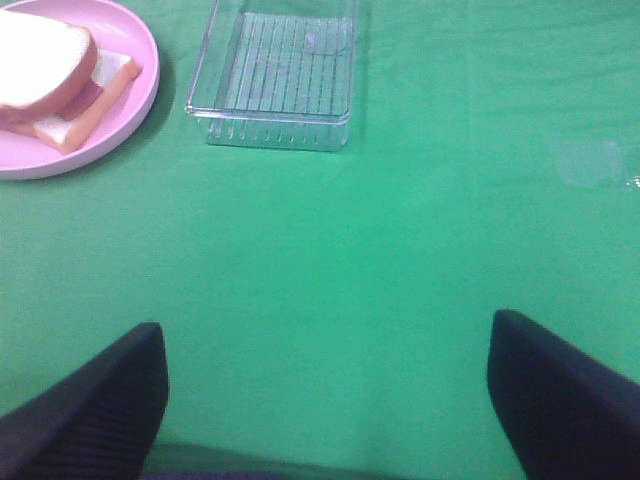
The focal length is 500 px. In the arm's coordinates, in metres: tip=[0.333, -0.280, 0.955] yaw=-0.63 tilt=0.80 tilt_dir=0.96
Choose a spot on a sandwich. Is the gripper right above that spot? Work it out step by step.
Sandwich: pixel (45, 75)
Where the gripper would land: (317, 418)
Error right in the picture ≈ -0.217 m
Error up in the picture ≈ 0.255 m
Picture right, in the arm's axes = (cos(yaw), sin(yaw)) = (cos(-0.63), sin(-0.63)) = (0.808, -0.589)
Picture up, in the arm's axes = (-sin(yaw), cos(yaw)) = (0.589, 0.808)
Move = error right × picture right + error up × picture up = -0.217 × (0.808, -0.589) + 0.255 × (0.589, 0.808) = (-0.025, 0.334) m
Target = tip + move = (0.333, -0.280) + (-0.025, 0.334) = (0.308, 0.054) m
Distance to move = √((-0.025)² + 0.334²) = 0.335 m
Lined up (within 0.02 m)? 0.335 ≥ 0.02, so no
